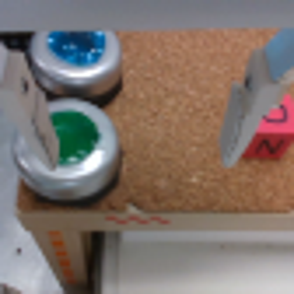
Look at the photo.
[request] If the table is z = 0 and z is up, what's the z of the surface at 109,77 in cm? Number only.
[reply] 3.2
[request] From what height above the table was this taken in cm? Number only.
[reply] 24.4
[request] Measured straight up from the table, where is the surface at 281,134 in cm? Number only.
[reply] 3.7
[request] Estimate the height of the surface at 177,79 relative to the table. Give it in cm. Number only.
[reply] 0.0
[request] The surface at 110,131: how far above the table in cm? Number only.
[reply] 3.6
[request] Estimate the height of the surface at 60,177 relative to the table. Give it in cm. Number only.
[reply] 3.5
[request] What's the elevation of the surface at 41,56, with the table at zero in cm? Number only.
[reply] 4.2
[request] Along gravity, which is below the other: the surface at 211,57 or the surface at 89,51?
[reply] surface at 211,57
